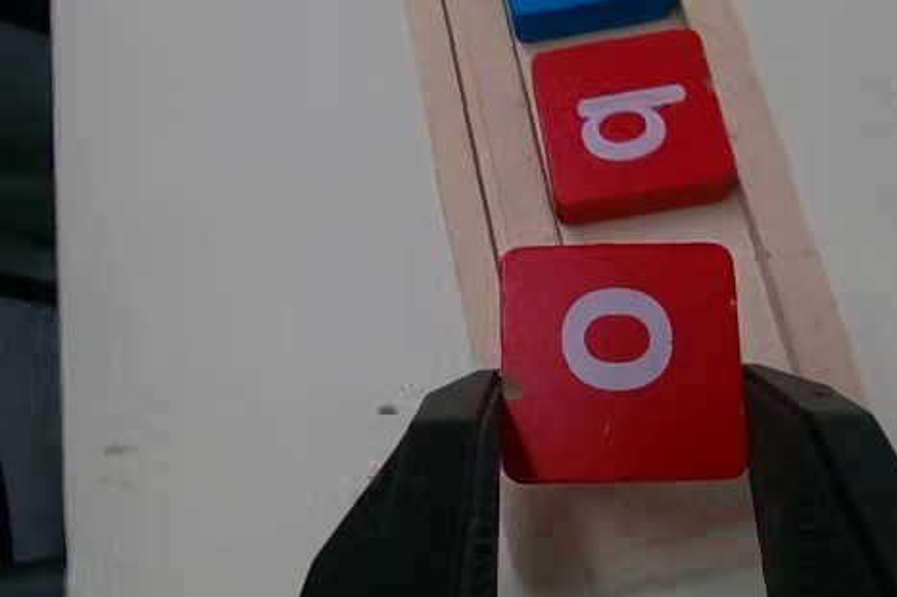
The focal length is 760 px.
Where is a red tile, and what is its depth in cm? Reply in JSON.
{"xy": [619, 333], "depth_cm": 9.8}
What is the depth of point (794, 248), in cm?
13.9
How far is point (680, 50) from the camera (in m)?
0.14
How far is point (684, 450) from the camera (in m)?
0.09
